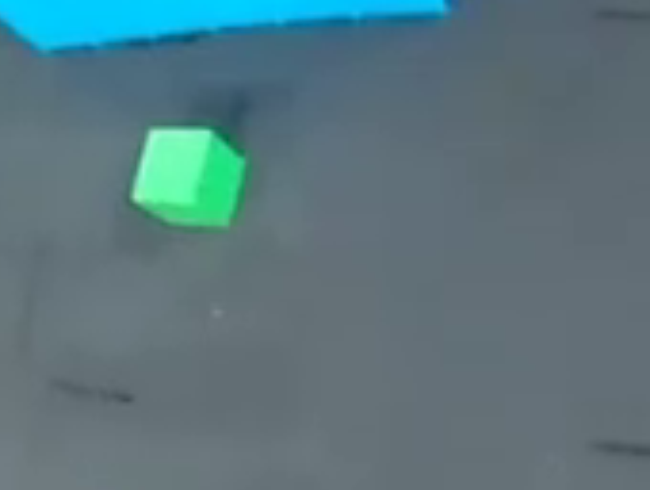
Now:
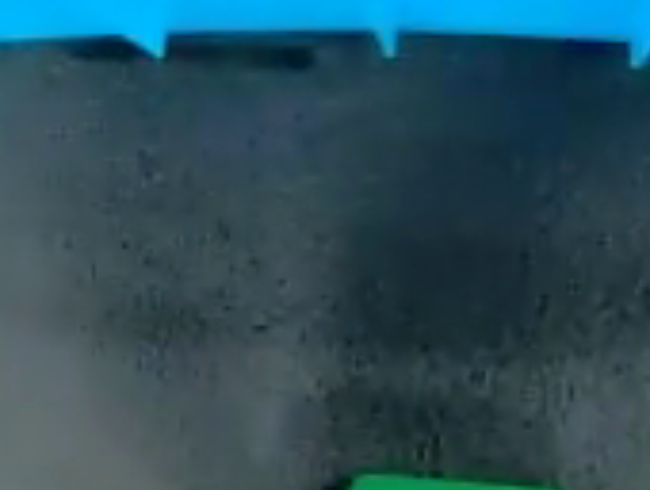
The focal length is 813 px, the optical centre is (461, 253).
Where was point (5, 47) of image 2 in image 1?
[112, 43]
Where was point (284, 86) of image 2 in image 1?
[192, 49]
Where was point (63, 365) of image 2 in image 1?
[113, 137]
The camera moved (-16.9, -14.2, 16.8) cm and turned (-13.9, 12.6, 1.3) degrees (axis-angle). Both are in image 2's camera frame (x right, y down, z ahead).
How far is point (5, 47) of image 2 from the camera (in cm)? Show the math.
In image 1: (112, 43)
Lens distortion: too large to triangulate
Depth by eye ≈ 11.3 cm
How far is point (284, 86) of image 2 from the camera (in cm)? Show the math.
In image 1: (192, 49)
Lens distortion: too large to triangulate
Depth by eye ≈ 11.2 cm
